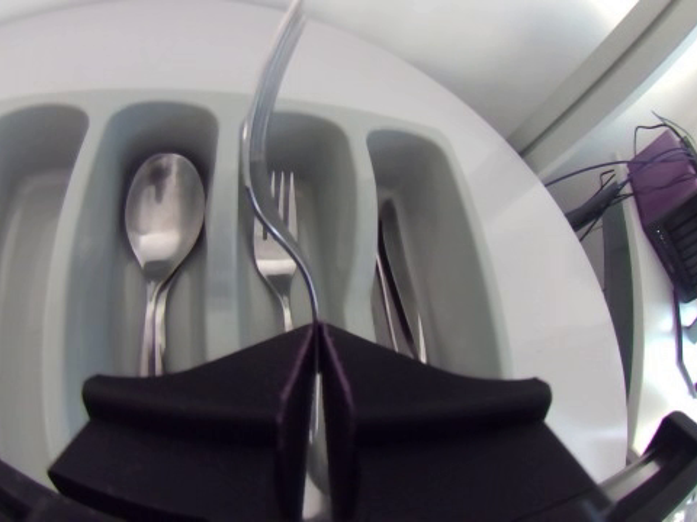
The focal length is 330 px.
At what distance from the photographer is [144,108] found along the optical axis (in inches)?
4.80

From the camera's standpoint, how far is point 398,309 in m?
0.19

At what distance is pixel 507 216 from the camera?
0.938ft

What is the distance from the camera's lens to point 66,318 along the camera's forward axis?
82 mm

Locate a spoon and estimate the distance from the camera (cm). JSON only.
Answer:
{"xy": [163, 210], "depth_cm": 13.9}

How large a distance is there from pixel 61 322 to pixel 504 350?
0.632ft

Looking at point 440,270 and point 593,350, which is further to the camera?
point 593,350

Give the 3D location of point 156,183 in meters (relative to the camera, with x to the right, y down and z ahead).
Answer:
(-0.094, -0.037, 0.139)

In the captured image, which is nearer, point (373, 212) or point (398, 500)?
point (398, 500)

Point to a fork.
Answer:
[251,145]

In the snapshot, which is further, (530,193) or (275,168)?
(530,193)

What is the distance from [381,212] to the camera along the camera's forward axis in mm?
213

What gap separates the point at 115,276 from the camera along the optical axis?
0.436ft

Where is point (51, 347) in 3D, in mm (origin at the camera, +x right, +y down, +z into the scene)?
(-100, 32, 76)

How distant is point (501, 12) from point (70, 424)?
0.64 m

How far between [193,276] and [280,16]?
0.32 m

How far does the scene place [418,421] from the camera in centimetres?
4.4

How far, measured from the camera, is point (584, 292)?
0.30 m

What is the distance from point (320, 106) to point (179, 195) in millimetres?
85
